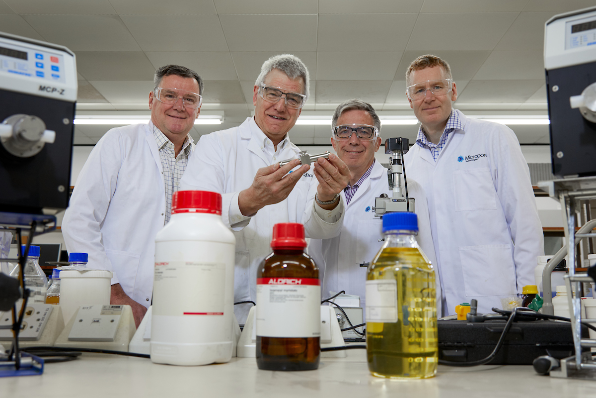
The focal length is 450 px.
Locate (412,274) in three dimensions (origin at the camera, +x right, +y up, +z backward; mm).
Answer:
(159, -105, -623)

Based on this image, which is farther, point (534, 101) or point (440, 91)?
point (534, 101)

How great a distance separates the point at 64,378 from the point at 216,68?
4.19 metres

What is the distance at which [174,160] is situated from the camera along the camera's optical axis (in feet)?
7.34

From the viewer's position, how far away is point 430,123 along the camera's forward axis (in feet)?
7.25

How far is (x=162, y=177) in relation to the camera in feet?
6.96

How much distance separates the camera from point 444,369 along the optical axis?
687mm

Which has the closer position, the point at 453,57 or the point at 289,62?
the point at 289,62

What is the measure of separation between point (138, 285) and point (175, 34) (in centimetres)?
263

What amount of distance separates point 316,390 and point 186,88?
6.45 ft

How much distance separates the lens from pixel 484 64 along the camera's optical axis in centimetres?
435

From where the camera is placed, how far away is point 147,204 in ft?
6.71

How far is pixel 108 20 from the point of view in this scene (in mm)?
3654

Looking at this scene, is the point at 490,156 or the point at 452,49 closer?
the point at 490,156

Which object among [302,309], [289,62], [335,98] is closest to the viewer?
[302,309]

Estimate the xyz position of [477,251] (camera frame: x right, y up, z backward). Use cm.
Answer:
(79, -23, -198)

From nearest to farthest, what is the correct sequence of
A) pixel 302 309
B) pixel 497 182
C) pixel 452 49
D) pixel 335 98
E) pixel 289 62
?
pixel 302 309 < pixel 289 62 < pixel 497 182 < pixel 452 49 < pixel 335 98

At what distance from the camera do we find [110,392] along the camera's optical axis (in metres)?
0.52

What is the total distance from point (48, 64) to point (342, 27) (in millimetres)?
3403

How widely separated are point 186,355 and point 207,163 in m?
1.08

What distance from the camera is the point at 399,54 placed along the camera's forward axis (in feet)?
13.7

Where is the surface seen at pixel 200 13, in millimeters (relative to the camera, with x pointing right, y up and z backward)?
(-774, 1474, -3568)

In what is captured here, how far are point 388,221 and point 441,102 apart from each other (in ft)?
5.52
